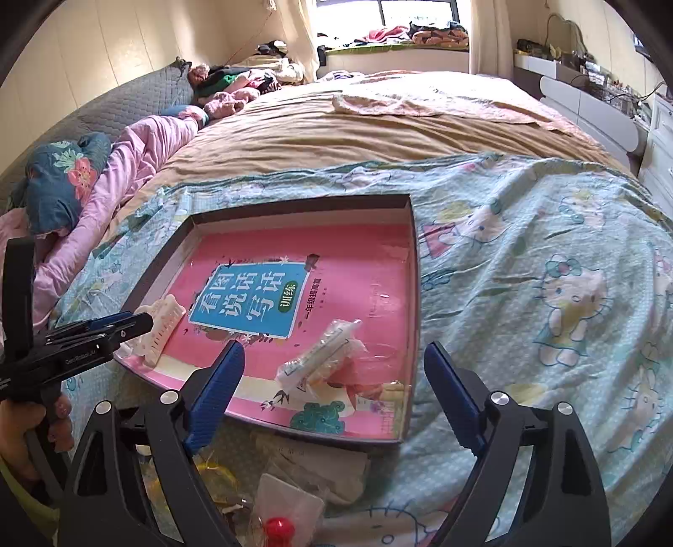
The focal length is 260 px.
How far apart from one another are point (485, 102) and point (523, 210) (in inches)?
23.75

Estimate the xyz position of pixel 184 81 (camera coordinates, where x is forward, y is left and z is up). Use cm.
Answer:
(132.6, 117.2, 153.0)

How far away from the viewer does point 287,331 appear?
0.698ft

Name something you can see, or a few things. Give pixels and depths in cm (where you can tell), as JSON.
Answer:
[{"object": "book", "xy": [358, 253], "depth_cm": 25.7}, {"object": "cartoon-cat sheet", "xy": [547, 274], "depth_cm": 18.0}, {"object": "red bead", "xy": [278, 526]}, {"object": "clip", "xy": [162, 333], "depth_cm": 21.8}]

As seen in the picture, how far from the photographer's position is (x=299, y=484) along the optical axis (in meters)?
0.107

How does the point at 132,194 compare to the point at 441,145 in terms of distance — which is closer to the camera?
the point at 441,145

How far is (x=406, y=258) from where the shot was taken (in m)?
0.239

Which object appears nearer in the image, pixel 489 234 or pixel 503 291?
pixel 503 291

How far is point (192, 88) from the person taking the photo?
4.684 ft

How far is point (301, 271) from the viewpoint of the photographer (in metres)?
0.253

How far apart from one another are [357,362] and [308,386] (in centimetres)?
4.3

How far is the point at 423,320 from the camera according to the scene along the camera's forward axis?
19.5 centimetres

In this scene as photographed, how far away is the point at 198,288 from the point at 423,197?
28.7cm

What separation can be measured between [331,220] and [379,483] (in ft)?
0.853

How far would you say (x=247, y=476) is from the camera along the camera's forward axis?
0.137m

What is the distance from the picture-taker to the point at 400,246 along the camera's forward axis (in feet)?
0.825

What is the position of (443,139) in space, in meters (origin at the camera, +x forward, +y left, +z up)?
(0.407, -0.207, 0.261)

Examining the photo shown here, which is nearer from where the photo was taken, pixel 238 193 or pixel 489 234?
pixel 489 234
